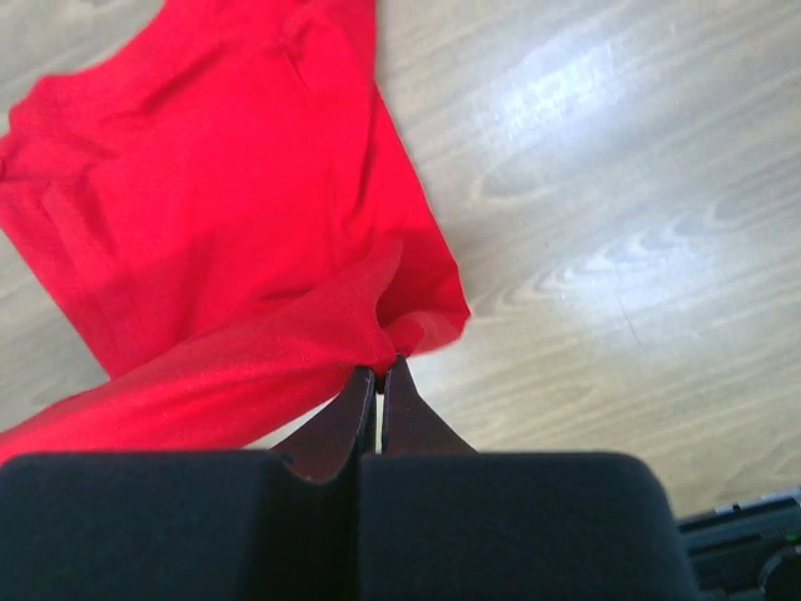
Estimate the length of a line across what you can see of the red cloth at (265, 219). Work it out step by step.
Physical size ~ 28.4 cm
Opposite edges: (8, 234), (427, 210)
Size in pixels = sqrt((427 - 8)**2 + (234 - 210)**2) = 420 px
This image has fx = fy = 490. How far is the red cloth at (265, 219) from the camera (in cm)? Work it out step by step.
Distance = focal length * physical size / size in pixels = 490 * 28.4 / 420 = 33.1 cm
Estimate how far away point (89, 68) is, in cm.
31.1
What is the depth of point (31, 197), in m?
0.32
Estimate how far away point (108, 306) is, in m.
0.34
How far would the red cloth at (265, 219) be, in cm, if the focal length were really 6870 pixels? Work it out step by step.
Distance = focal length * physical size / size in pixels = 6870 * 28.4 / 420 = 464.5 cm
